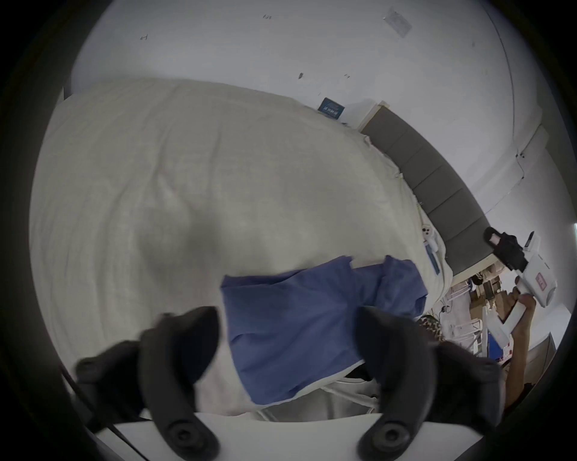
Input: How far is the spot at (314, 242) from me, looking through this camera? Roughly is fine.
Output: 12 inches
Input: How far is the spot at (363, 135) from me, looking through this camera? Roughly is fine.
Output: 37 inches
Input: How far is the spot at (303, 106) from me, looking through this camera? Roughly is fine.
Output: 32 inches
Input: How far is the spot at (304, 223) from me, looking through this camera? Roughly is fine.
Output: 12 inches
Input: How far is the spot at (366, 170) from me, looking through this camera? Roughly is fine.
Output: 24 inches
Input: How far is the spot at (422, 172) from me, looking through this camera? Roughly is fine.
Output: 27 inches
